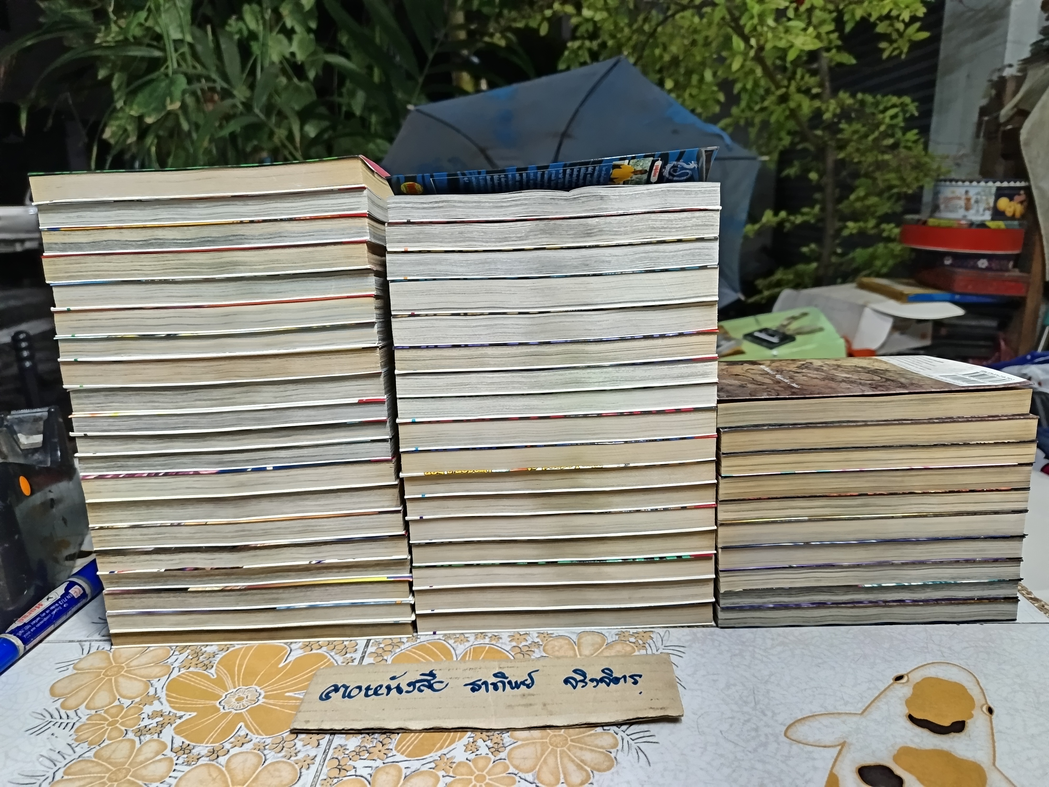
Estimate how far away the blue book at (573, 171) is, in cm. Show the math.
Edge pixels: (390, 183), (710, 165)
True span ≈ 19.9 cm
Span in the image = √((710 − 390)² + (183 − 165)²) = 321 px
Focal length ≈ 730 px
Depth = focal length × true span / span in the image = 730 × 19.9 / 321 = 45.3 cm
